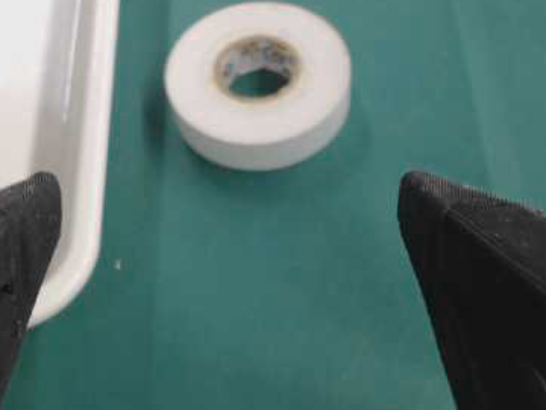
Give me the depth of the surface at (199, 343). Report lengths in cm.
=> 35.0 centimetres
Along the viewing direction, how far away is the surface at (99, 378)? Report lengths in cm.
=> 34.4 centimetres
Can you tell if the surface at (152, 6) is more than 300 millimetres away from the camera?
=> yep
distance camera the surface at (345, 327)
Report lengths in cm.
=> 35.1 centimetres
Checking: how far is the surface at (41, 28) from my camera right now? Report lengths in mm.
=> 436 millimetres
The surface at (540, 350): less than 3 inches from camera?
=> nope
